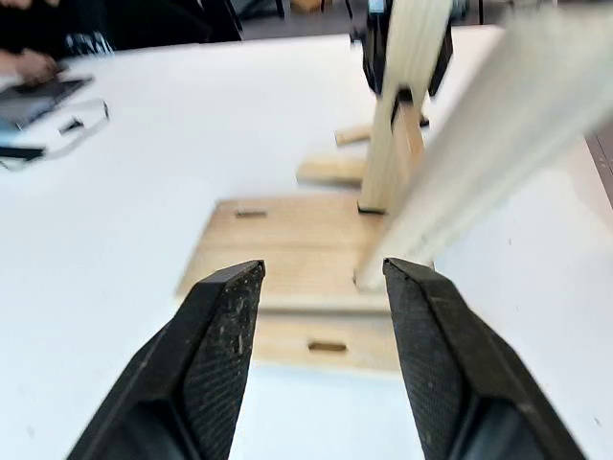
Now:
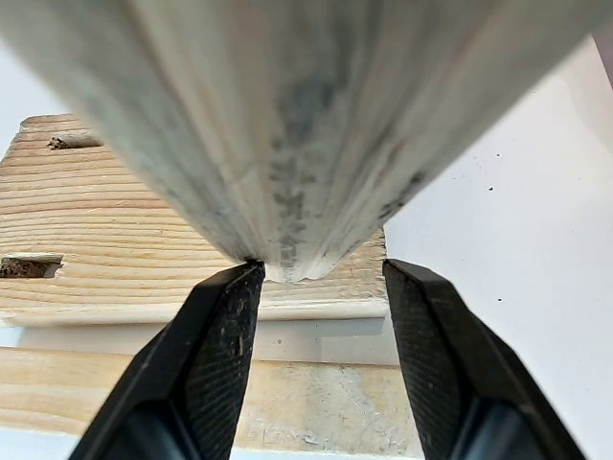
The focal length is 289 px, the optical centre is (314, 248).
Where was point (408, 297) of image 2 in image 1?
on the gripper
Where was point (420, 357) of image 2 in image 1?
on the gripper
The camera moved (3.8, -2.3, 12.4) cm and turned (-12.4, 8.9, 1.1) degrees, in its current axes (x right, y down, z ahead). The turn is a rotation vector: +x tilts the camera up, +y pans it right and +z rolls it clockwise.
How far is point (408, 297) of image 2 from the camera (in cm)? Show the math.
Match in image 1: it moves with the camera, so can't triangulate
Depth by eye: about 7.8 cm
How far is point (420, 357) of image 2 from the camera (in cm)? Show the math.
Match in image 1: it moves with the camera, so can't triangulate
Depth by eye: about 7.0 cm
